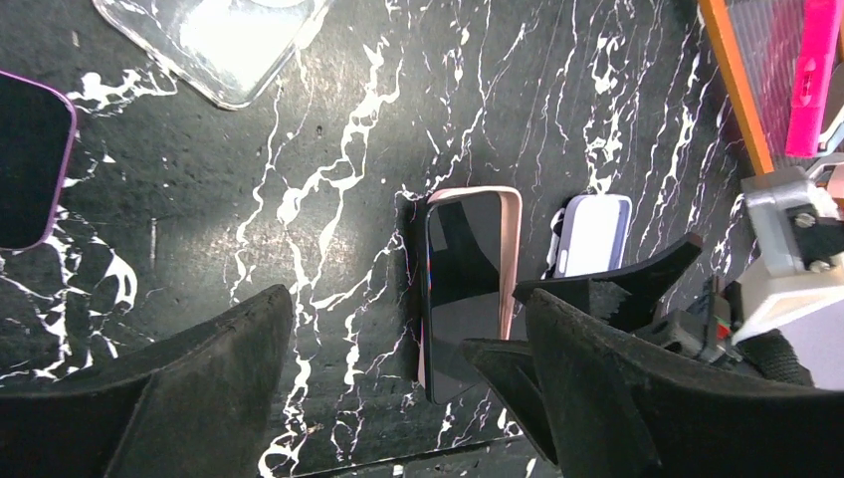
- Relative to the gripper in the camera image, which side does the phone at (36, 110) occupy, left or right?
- Left.
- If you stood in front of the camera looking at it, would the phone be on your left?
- No.
